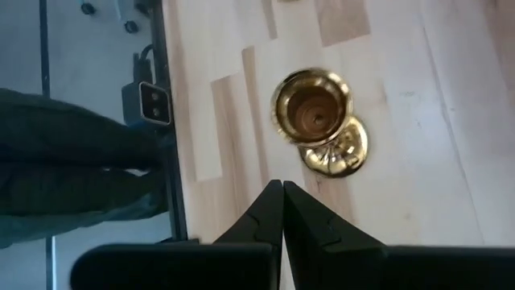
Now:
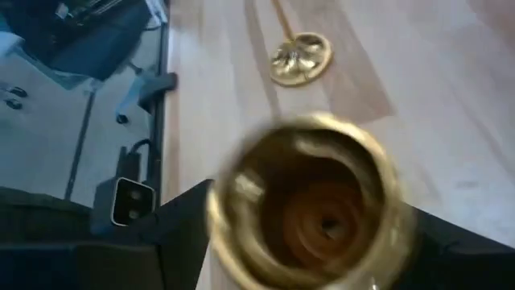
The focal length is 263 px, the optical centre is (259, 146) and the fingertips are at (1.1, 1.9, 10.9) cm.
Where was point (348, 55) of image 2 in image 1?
out of view
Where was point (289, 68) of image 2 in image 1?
out of view
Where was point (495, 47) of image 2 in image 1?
out of view
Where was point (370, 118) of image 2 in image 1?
[351, 36]
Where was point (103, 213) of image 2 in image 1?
[133, 110]
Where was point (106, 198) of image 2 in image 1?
[133, 99]
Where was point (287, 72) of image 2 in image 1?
out of view
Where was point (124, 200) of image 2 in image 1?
[148, 101]
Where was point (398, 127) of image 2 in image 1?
[371, 46]
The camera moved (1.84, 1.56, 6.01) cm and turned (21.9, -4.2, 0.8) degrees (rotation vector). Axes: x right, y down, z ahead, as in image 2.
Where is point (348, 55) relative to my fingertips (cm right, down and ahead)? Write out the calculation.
Same point in image 1: out of view, so can't triangulate
Estimated depth ≈ 24.6 cm
Right of the camera = (x - centre x) * depth / focal length = (348 - 259) * 24.6 / 263 = 8.3 cm
Down from the camera = (y - centre y) * depth / focal length = (55 - 146) * 24.6 / 263 = -8.5 cm
From the fingertips = (right, down, depth) - fingertips = (8.3, -8.5, 24.6) - (1.1, 1.9, 10.9) = (7.2, -10.4, 13.7) cm
Between the fingers? no
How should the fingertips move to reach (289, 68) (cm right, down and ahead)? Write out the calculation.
Same point in image 1: out of view, so can't triangulate
Estimated depth ≈ 25.7 cm
Right of the camera = (x - centre x) * depth / focal length = (289 - 259) * 25.7 / 263 = 2.9 cm
Down from the camera = (y - centre y) * depth / focal length = (68 - 146) * 25.7 / 263 = -7.6 cm
From the fingertips = (right, down, depth) - fingertips = (2.9, -7.6, 25.7) - (1.1, 1.9, 10.9) = (1.8, -9.5, 14.8) cm
Between the fingers? no
